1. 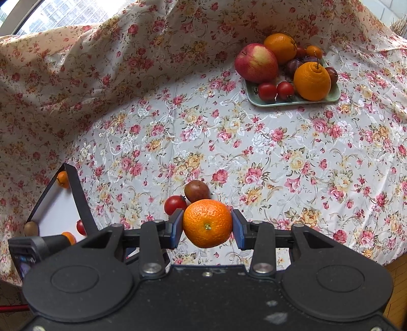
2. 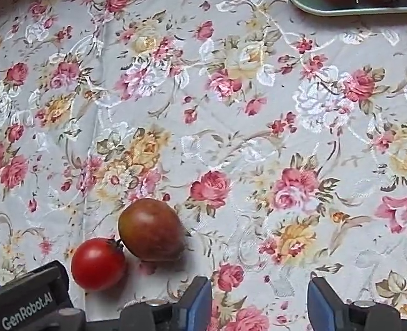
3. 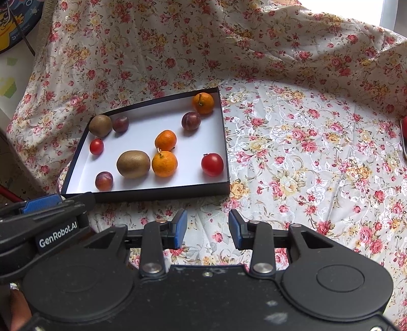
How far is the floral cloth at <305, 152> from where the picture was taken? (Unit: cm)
Approx. 29 centimeters
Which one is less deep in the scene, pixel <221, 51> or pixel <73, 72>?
Pixel <73, 72>
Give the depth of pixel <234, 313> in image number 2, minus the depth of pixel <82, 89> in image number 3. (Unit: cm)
-12 centimeters
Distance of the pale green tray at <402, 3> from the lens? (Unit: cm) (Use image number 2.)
Approx. 24 centimeters
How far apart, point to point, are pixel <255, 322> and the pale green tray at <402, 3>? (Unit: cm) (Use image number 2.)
Approx. 24 centimeters
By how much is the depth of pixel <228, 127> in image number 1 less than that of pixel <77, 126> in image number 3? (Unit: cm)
7 centimeters
